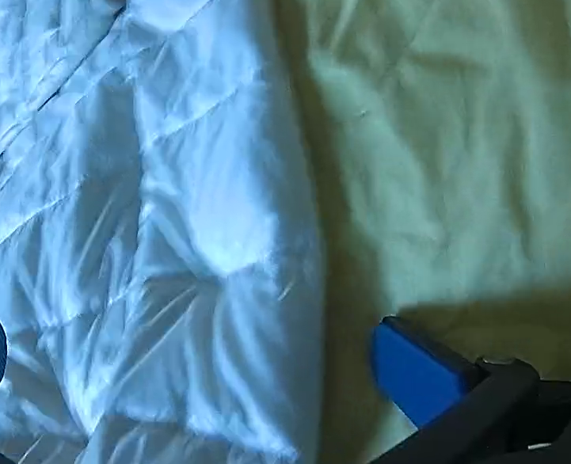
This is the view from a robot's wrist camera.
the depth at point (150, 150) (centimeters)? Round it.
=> 24 centimeters
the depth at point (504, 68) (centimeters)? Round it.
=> 14 centimeters
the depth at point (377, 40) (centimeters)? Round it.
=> 18 centimeters
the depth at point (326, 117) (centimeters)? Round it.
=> 19 centimeters
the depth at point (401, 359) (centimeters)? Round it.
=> 12 centimeters
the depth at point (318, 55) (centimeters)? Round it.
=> 19 centimeters
